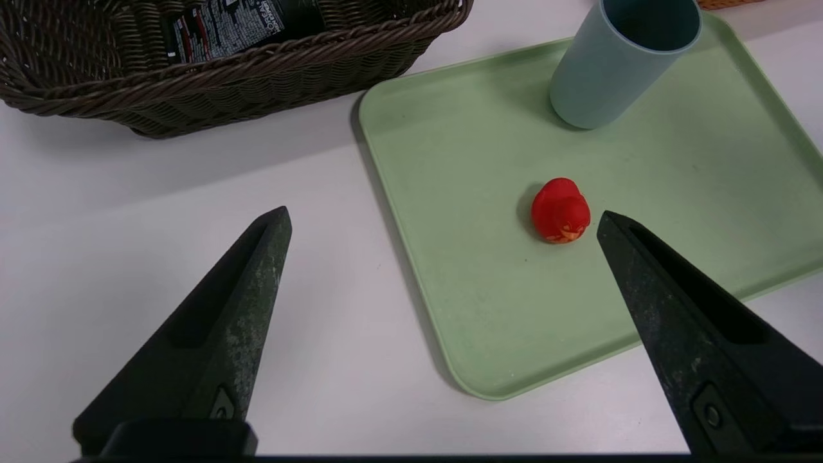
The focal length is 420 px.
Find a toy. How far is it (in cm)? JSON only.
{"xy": [561, 211], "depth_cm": 29.9}
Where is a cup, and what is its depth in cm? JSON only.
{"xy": [620, 61], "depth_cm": 28.0}
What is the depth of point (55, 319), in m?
0.285
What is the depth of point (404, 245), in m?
0.319
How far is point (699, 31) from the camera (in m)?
0.271
